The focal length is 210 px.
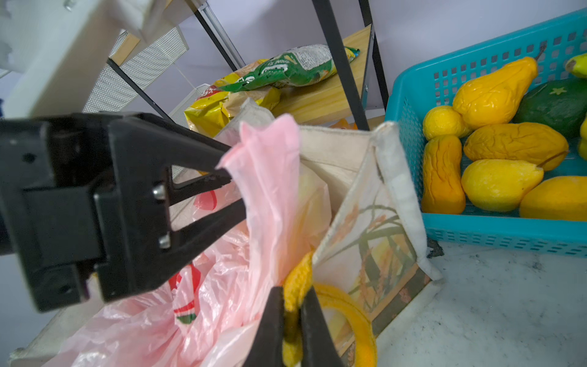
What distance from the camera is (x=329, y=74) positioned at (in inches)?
10.40

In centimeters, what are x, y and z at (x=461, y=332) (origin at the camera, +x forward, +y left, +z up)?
(20.7, -17.3, -14.6)

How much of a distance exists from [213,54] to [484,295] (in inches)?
28.58

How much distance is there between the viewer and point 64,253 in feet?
0.24

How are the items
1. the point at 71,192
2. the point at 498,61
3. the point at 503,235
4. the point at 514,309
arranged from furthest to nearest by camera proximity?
1. the point at 498,61
2. the point at 514,309
3. the point at 503,235
4. the point at 71,192

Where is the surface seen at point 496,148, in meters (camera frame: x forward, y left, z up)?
(0.241, -0.242, 0.032)

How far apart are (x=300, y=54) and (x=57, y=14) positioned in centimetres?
20.6

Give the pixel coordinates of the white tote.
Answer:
(374, 222)

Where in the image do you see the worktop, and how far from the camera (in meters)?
(492, 302), 0.208 meters

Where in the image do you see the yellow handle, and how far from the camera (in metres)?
(298, 273), 0.086 metres

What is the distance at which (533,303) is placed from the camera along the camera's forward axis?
0.639ft

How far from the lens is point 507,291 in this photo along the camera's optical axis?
8.16 inches

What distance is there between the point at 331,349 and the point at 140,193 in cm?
8.3

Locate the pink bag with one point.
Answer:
(270,190)

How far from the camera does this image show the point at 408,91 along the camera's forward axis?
0.33 m

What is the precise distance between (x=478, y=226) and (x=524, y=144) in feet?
0.47

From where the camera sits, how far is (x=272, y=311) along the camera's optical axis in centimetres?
7.5

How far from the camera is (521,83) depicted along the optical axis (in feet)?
0.81

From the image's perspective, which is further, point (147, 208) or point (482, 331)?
point (482, 331)

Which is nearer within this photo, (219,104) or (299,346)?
(299,346)

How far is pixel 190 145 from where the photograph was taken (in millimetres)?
88
